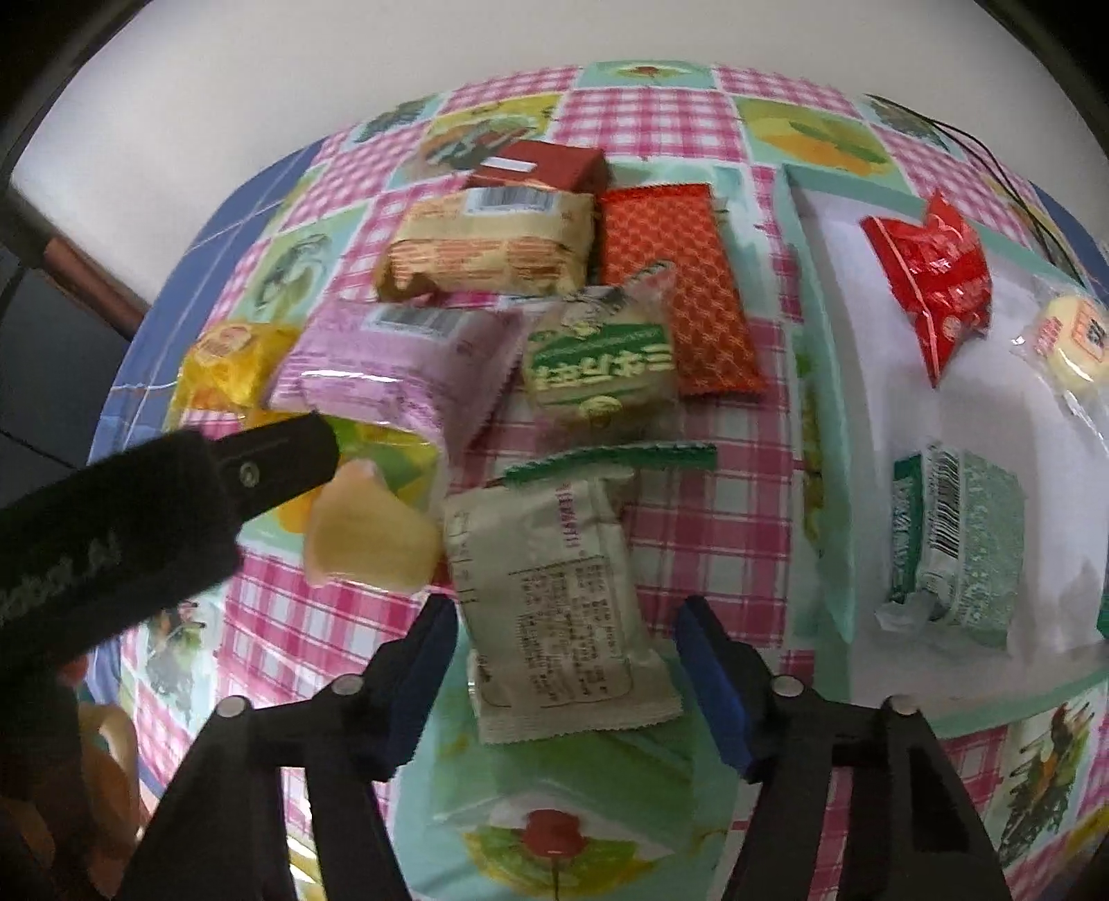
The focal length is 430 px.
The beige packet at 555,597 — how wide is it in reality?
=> ~4.8 cm
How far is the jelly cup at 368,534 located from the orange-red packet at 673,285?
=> ~13.3 cm
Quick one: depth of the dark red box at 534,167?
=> ~17.0 cm
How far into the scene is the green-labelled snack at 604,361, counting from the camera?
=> ~12.7 cm
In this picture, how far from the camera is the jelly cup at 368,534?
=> ~11.8 cm
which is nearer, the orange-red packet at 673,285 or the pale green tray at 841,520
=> the pale green tray
